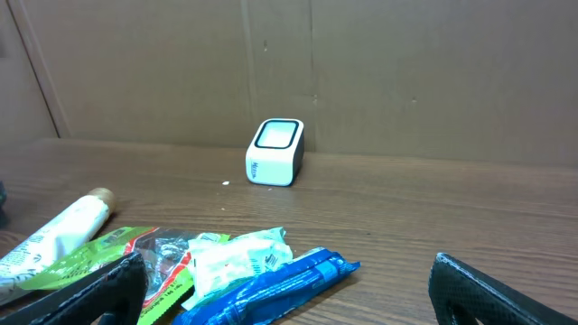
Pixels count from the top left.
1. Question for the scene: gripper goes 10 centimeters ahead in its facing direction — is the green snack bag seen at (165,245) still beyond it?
yes
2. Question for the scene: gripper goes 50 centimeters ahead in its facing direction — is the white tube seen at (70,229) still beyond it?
no
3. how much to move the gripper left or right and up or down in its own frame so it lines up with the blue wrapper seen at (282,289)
left by 0.005 meters; down by 0.153 meters
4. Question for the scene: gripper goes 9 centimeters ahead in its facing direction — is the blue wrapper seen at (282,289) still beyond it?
yes
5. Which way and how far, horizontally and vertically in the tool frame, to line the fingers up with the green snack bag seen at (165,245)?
left by 0.147 meters; down by 0.167 meters
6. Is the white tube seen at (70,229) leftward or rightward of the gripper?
left
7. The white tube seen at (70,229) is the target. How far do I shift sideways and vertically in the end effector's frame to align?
left by 0.294 meters; down by 0.177 meters
